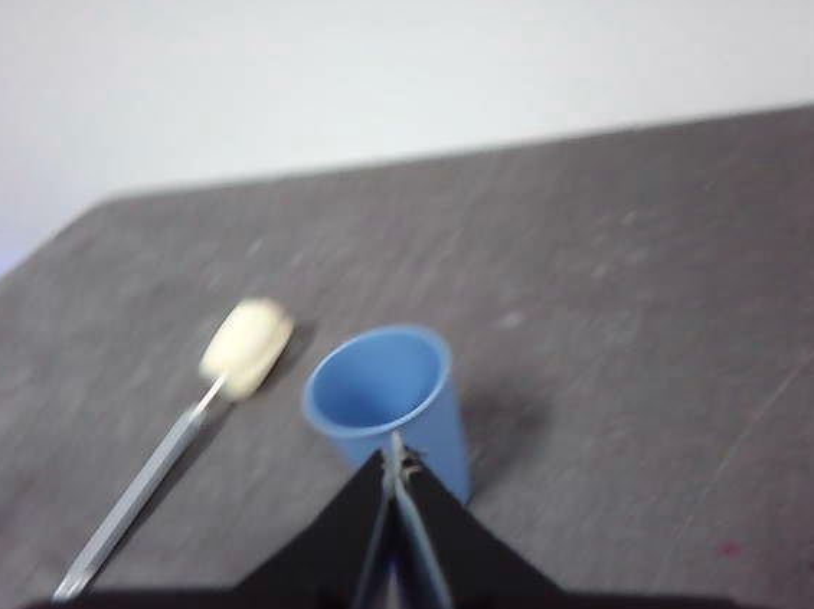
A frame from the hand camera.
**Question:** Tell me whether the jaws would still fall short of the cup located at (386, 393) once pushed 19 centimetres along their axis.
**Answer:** Yes

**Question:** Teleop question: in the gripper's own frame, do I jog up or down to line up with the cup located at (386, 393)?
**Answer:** Down

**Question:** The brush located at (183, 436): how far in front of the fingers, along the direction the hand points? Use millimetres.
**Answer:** Approximately 335 millimetres

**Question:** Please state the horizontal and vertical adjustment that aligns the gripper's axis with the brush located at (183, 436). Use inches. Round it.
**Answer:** 7 inches to the left; 7 inches down

